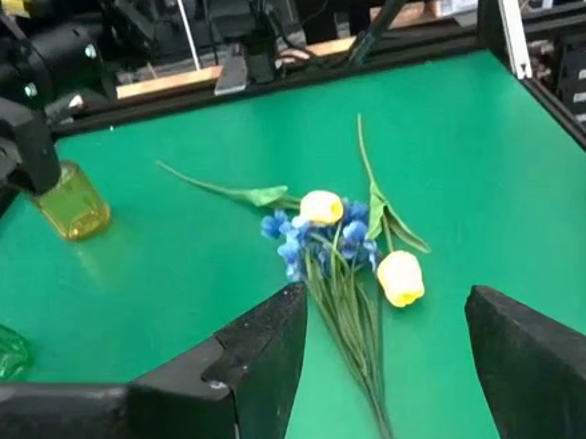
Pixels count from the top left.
the yellow vase at [68, 206] or the surface at [266, 263] farther away ... the yellow vase at [68, 206]
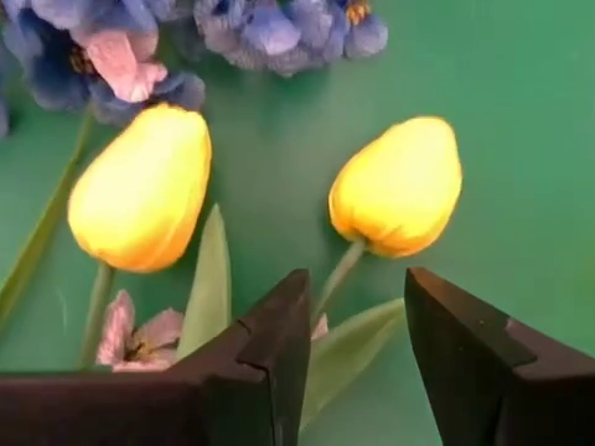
the yellow tulip bud at [397, 186] or the surface at [289, 169] farther away ... the surface at [289, 169]
